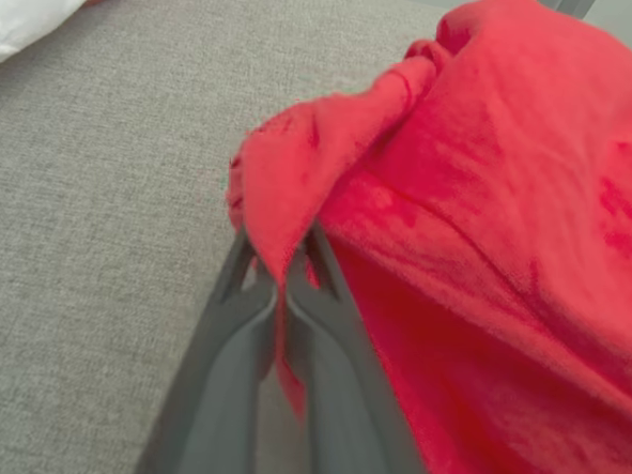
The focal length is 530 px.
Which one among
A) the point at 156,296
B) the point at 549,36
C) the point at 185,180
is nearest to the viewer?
the point at 549,36

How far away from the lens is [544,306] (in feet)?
0.339

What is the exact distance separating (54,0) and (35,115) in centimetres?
4.7

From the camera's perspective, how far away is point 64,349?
139mm

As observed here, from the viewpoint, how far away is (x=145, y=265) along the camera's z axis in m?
0.158

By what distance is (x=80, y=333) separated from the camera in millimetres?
142

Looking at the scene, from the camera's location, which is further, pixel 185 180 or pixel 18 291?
pixel 185 180

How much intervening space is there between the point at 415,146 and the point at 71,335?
10.4cm

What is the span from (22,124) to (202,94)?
7.0 centimetres

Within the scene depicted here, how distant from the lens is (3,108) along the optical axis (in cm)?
18.5

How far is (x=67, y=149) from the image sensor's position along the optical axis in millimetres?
179

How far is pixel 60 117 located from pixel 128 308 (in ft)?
0.288

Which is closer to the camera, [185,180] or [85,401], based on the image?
[85,401]

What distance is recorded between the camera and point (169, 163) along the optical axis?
0.184 metres

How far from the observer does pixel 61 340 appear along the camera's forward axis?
14.0 centimetres

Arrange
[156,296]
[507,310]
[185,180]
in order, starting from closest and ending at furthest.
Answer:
1. [507,310]
2. [156,296]
3. [185,180]

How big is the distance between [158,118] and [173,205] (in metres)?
0.045

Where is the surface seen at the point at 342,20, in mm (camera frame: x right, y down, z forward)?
(15, -119, 283)

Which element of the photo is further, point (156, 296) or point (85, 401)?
point (156, 296)

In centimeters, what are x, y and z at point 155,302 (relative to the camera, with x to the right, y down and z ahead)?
(-4.7, 1.9, 15.2)

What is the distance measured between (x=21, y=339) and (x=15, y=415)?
20 mm

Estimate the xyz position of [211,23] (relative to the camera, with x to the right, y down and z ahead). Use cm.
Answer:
(-5.2, -10.7, 25.0)

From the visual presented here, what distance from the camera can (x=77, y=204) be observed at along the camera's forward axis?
0.543 feet
